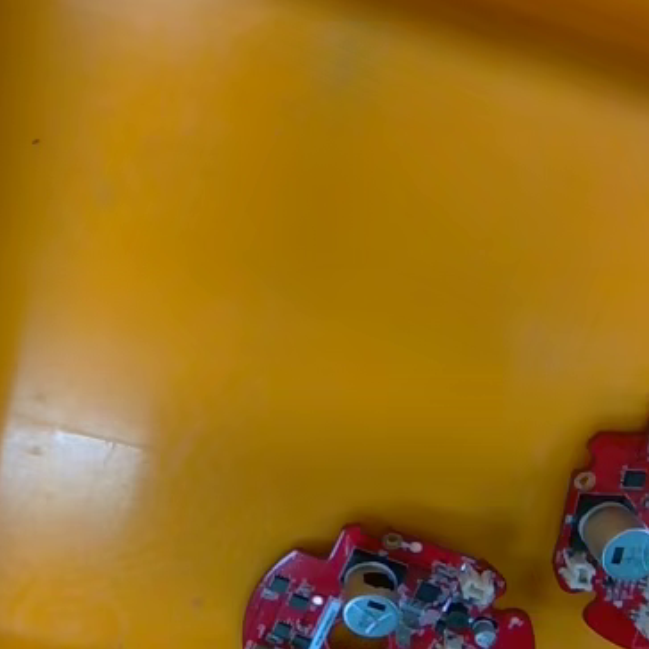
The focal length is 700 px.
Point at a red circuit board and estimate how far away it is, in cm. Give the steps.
Pixel: (289, 607)
Edges: (243, 627), (532, 627)
Apparent size = 532 - 243 = 289 px
Physical size ≈ 9.0 cm
Depth = focal length * physical size / apparent size = 700 * 9.0 / 289 = 21.8 cm
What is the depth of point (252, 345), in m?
0.187
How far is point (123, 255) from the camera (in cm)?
17.7
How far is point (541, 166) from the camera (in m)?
0.163
